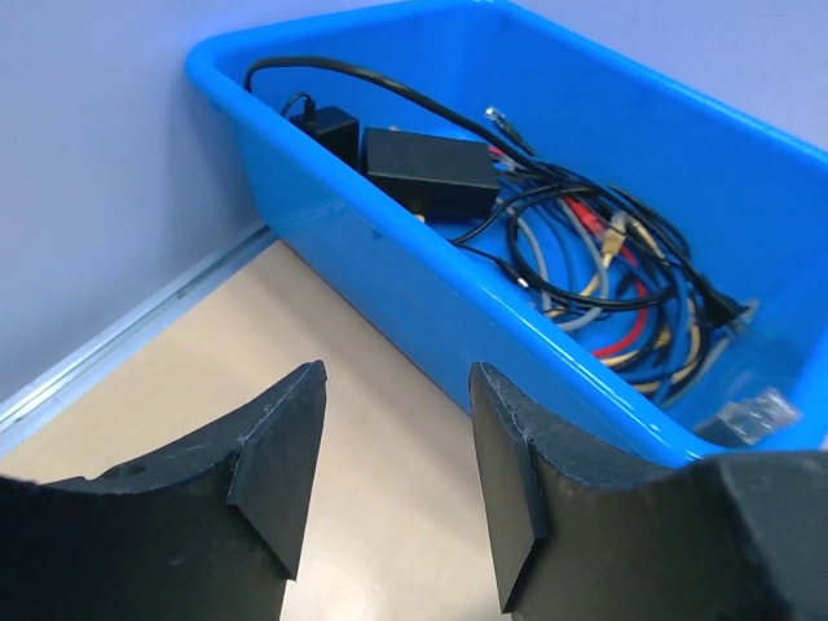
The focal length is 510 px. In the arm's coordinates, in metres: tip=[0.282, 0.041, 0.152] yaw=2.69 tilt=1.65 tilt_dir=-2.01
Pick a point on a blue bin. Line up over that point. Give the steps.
Blue bin: pixel (740, 184)
Going straight down, the gripper lands at: (366, 544)
Gap right in the image ≈ 0.261 m
Gap up in the image ≈ 0.243 m
Image right, in the arm's axes = (cos(yaw), sin(yaw)) = (cos(2.69), sin(2.69)) = (-0.900, 0.436)
Image up, in the arm's axes = (-sin(yaw), cos(yaw)) = (-0.436, -0.900)
Move = gap right × image right + gap up × image up = 0.261 × (-0.900, 0.436) + 0.243 × (-0.436, -0.900) = (-0.341, -0.105) m
New position = tip + move = (0.282, 0.041) + (-0.341, -0.105) = (-0.059, -0.064) m
Distance to move = √((-0.341)² + (-0.105)²) = 0.357 m
Lined up before moving (within 0.02 m)? 0.357 ≥ 0.02, so no
